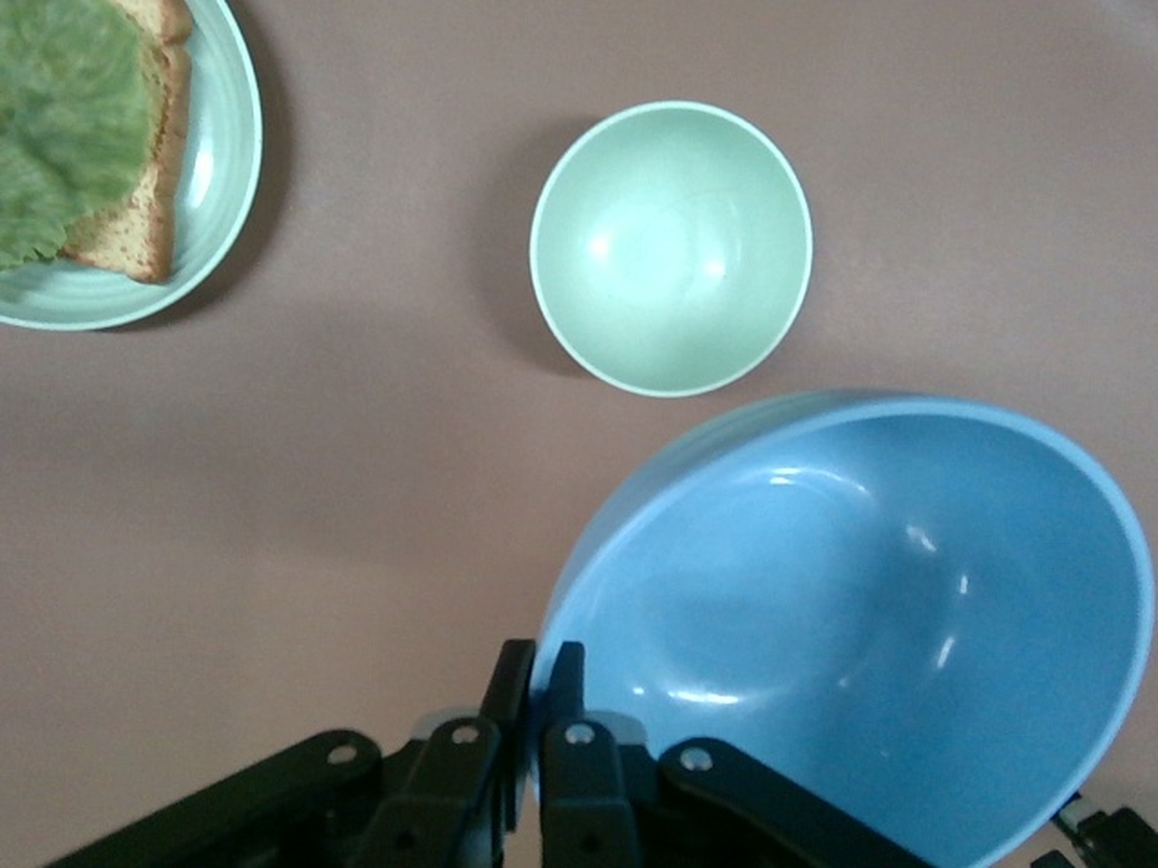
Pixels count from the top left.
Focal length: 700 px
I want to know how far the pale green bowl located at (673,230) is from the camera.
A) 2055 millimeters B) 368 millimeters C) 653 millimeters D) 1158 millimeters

B) 368 millimeters

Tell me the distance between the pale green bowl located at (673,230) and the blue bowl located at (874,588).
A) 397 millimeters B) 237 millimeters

B) 237 millimeters

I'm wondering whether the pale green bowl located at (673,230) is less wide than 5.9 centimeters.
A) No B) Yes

A) No

